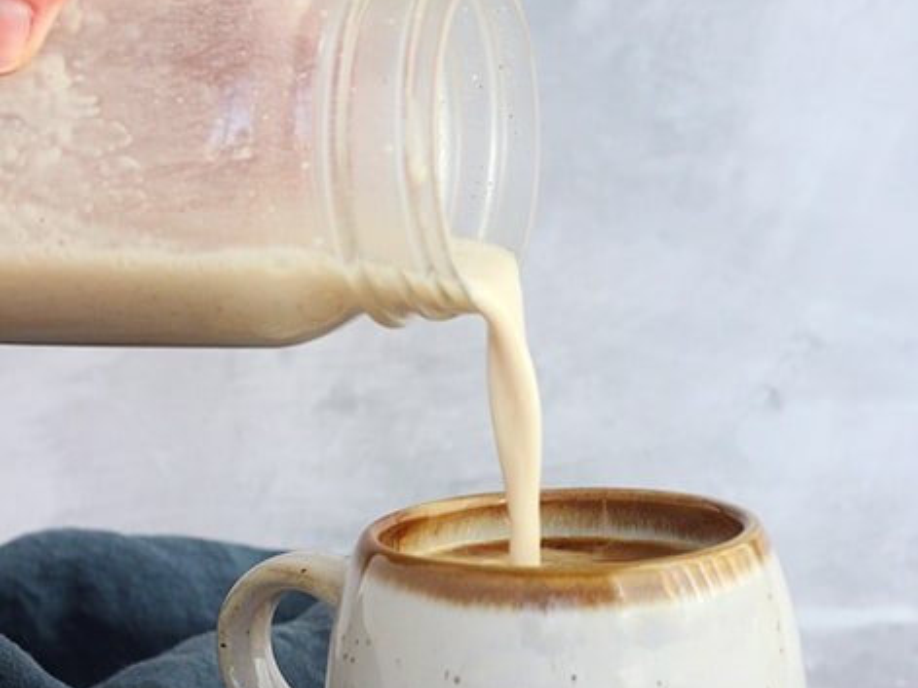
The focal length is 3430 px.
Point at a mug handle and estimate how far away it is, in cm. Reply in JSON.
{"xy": [258, 651], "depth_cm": 72.9}
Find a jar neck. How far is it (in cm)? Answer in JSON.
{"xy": [427, 129], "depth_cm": 69.5}
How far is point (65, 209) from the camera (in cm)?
69.7
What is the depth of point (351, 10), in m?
0.703
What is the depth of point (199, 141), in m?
0.694
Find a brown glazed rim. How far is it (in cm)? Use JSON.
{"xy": [566, 515], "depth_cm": 73.6}
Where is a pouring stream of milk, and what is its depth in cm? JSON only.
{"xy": [509, 388], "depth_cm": 72.6}
